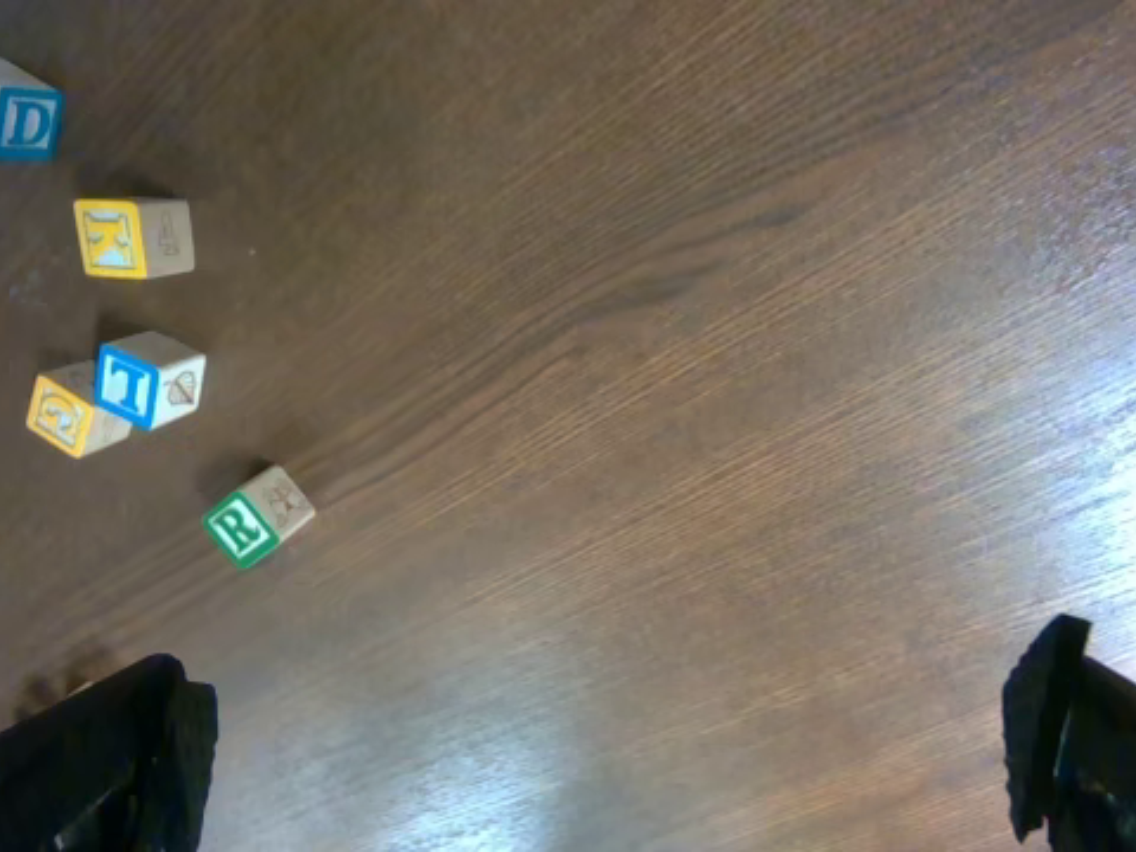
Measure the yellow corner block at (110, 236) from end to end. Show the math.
Real size ~ 3.1 cm
Endpoints: (105, 199), (116, 278)
Apparent size = sqrt((116 - 105)**2 + (278 - 199)**2) = 80 px
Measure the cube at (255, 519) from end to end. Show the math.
Real size ~ 4.2 cm
Endpoints: (221, 545), (299, 487)
Apparent size = sqrt((299 - 221)**2 + (545 - 487)**2) = 97 px
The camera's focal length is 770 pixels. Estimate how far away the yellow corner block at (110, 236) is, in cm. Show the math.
Distance from the camera = focal length * real size / apparent size = 770 * 3.1 / 80 = 29.8 cm
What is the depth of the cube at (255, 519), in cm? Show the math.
Distance from the camera = focal length * real size / apparent size = 770 * 4.2 / 97 = 33.3 cm
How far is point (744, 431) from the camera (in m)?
0.31
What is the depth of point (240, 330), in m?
0.34
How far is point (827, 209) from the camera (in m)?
0.27
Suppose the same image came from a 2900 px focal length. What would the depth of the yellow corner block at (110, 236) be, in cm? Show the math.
Distance from the camera = focal length * real size / apparent size = 2900 * 3.1 / 80 = 112.4 cm
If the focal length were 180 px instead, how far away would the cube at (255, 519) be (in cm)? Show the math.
Distance from the camera = focal length * real size / apparent size = 180 * 4.2 / 97 = 7.8 cm
